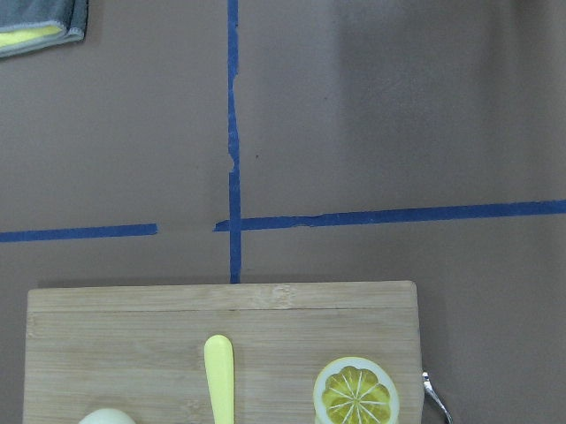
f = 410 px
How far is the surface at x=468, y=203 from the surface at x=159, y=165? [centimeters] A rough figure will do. 26 centimeters.
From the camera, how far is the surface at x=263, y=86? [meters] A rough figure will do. 0.35 meters.
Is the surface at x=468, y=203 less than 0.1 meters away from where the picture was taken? No.
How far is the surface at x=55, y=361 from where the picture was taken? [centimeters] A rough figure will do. 35 centimeters.
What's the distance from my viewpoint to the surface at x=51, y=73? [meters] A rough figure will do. 0.40 meters.
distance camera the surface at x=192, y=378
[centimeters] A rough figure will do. 32 centimeters.
